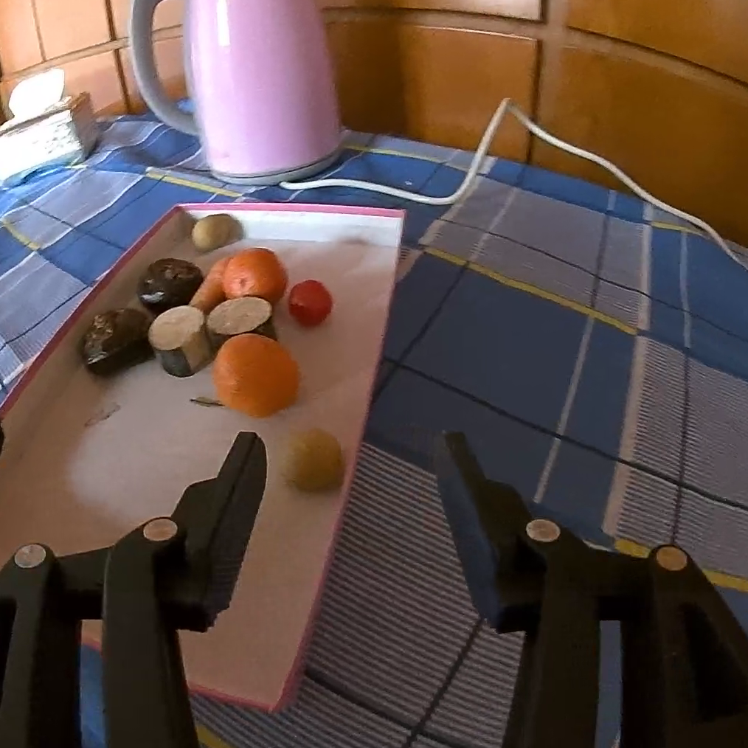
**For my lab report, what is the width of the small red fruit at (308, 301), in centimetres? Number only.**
2.5

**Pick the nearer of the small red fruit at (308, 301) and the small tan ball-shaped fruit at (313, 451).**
small tan ball-shaped fruit

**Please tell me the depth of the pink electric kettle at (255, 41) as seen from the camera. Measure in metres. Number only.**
0.334

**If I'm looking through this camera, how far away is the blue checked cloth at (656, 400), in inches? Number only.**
8.6

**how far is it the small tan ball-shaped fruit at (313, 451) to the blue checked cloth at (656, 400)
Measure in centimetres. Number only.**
20.0

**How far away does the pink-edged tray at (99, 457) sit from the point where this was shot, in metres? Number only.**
0.197

